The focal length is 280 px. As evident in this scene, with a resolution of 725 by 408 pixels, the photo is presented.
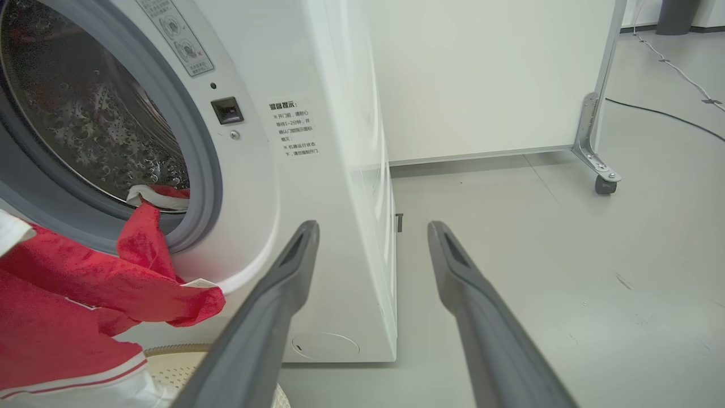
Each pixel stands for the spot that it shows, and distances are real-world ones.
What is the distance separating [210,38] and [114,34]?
0.078 meters

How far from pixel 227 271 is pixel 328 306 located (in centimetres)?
14.4

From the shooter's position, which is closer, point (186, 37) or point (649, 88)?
point (186, 37)

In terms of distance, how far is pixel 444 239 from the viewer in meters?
0.105

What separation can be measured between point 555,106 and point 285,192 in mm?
850

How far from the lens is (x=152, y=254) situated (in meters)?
0.328

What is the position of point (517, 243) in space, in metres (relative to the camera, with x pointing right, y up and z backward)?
(0.386, -0.055, -0.683)

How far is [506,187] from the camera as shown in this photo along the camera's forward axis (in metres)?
0.864

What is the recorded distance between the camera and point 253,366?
0.061 m

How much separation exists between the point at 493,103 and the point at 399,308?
0.624 m

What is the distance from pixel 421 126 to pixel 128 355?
825 millimetres

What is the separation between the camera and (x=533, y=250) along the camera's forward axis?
25.86 inches

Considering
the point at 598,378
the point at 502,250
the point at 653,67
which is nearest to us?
the point at 598,378

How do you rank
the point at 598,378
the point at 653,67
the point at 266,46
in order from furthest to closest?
the point at 653,67 > the point at 598,378 > the point at 266,46

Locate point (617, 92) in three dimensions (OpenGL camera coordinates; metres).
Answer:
(1.231, 0.621, -1.287)

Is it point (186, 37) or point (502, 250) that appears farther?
point (502, 250)

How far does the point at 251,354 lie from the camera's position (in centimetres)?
6.3

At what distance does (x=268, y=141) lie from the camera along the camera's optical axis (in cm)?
23.7

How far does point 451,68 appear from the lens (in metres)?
0.734

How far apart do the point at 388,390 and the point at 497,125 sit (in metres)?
0.761

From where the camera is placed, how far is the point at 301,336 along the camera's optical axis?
441 millimetres

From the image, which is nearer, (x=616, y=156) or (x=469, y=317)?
(x=469, y=317)

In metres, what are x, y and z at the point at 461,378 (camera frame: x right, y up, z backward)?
(0.171, -0.266, -0.465)
